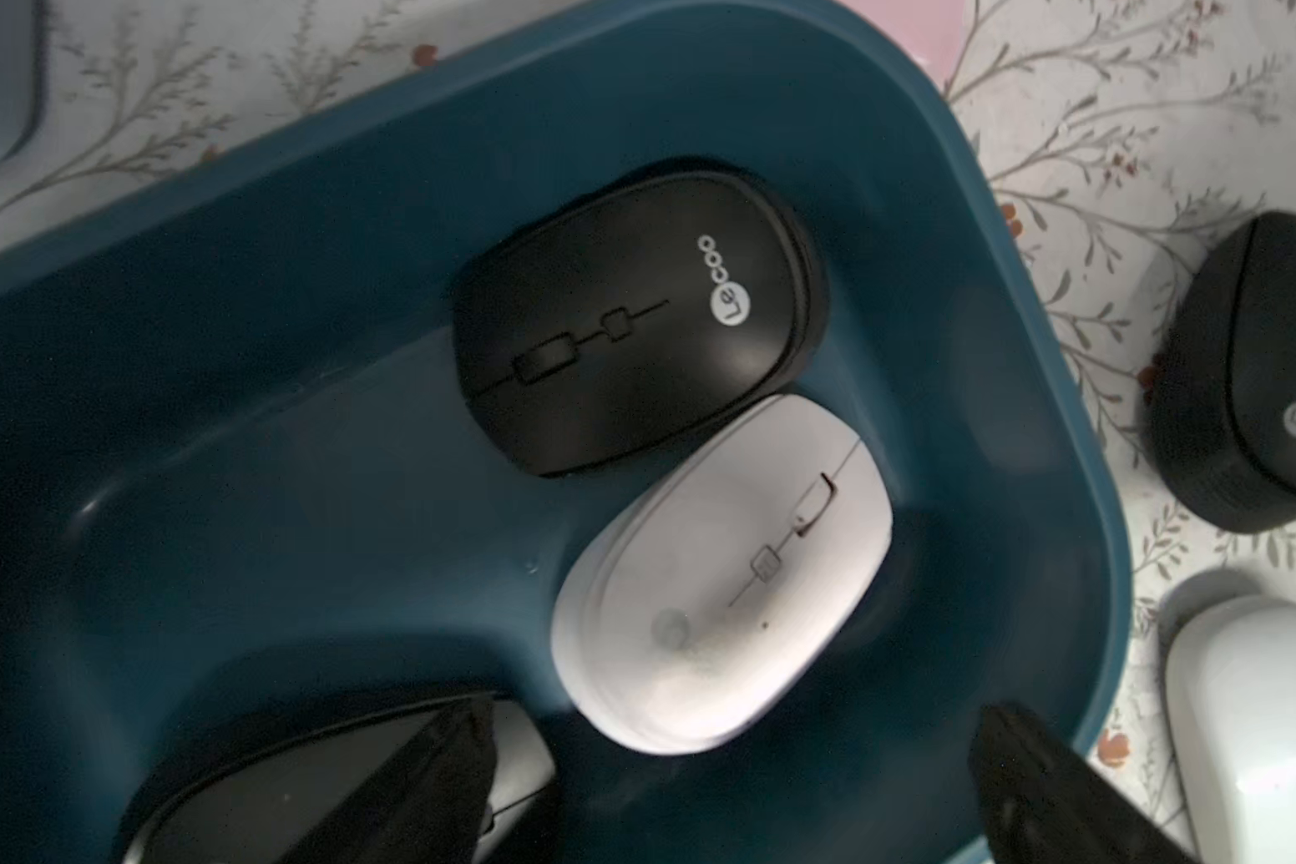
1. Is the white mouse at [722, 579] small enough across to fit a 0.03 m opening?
no
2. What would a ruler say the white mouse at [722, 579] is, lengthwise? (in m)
roughly 0.092 m
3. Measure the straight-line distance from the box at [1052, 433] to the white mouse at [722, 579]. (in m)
roughly 0.075 m
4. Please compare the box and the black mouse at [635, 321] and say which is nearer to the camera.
the box
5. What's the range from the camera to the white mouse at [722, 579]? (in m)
roughly 0.128 m
